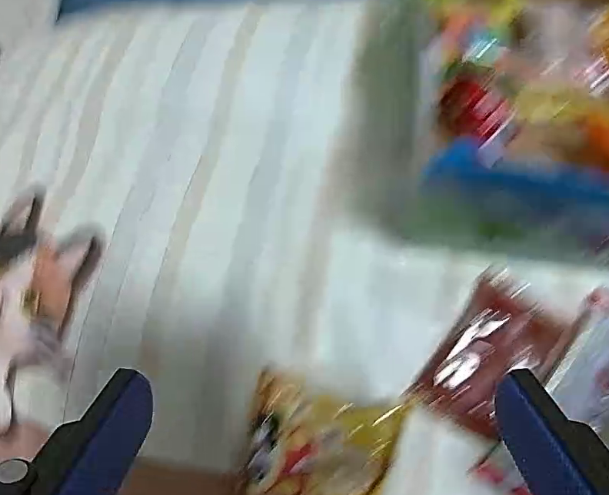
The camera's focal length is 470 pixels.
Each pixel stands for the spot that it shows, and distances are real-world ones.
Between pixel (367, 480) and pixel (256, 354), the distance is 8.9 centimetres.
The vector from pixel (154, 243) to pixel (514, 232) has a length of 20.1 centimetres.
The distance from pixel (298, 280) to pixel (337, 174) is 7.1 centimetres.
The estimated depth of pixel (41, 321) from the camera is 24.8 centimetres.
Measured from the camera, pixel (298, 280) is 26.2 centimetres away.
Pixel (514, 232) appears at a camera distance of 22.9 centimetres.
